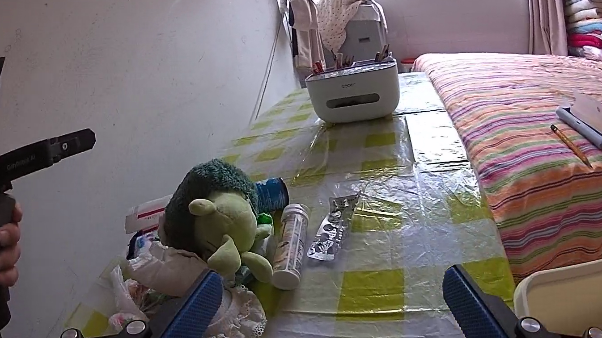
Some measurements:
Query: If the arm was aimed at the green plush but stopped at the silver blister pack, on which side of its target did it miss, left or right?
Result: right
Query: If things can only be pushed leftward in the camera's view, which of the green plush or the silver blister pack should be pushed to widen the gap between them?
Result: the green plush
